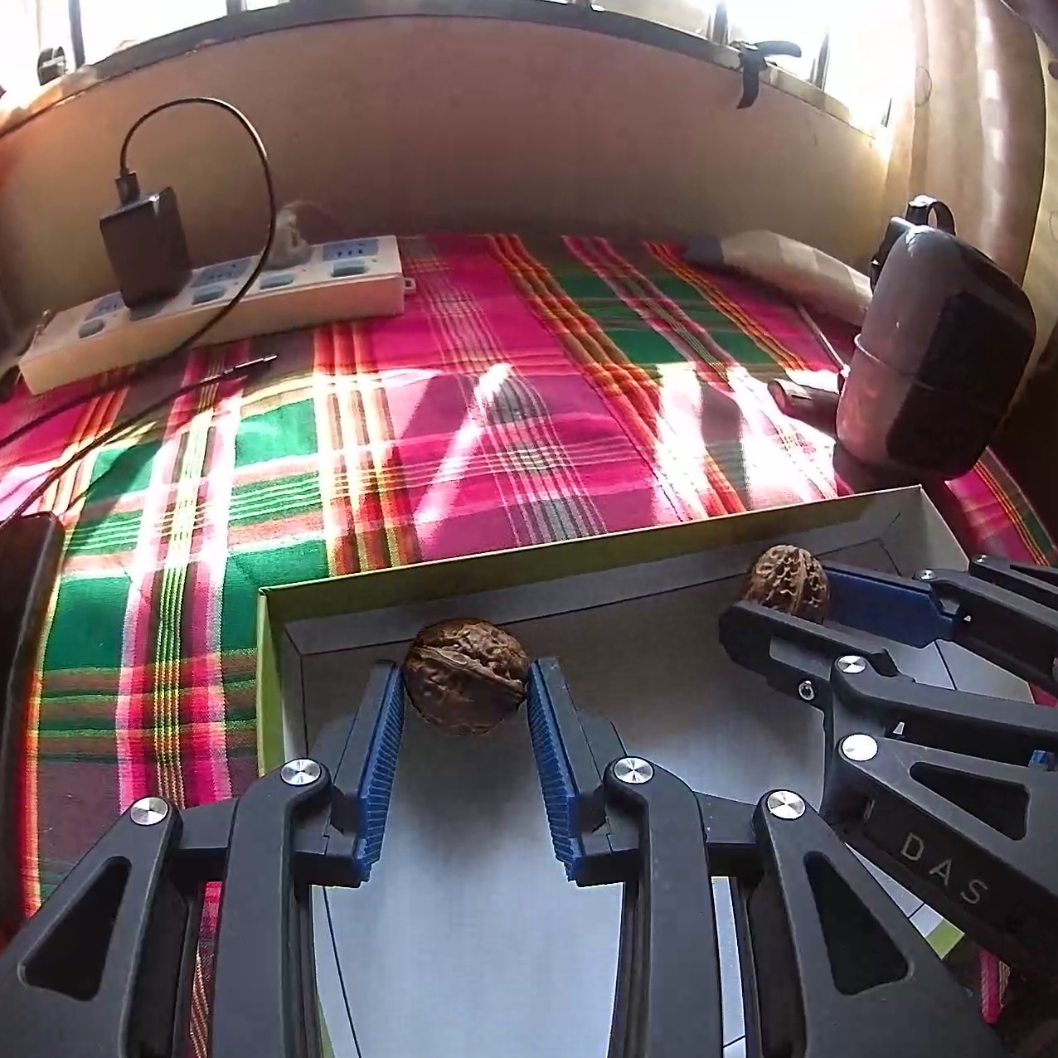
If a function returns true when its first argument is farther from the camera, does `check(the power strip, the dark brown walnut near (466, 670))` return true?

Yes

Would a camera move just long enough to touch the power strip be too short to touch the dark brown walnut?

No

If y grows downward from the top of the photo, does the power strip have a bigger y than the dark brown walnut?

No

